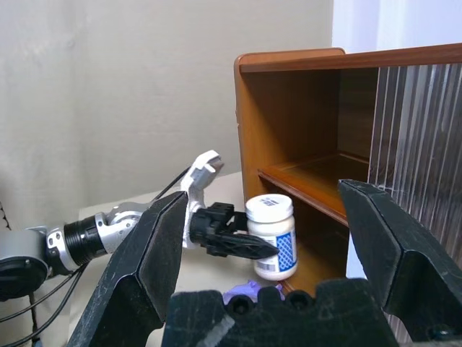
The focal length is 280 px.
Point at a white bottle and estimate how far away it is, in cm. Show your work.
Pixel: (270, 211)
Opposite edges: (268, 195), (276, 279)
Span in pixels = sqrt((276 - 268)**2 + (279 - 195)**2) = 84 px
True span ~ 10.2 cm
Distance = focal length * true span / span in pixels = 280 * 10.2 / 84 = 34.0 cm
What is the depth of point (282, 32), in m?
0.823
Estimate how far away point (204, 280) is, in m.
0.384
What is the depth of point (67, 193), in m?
0.759
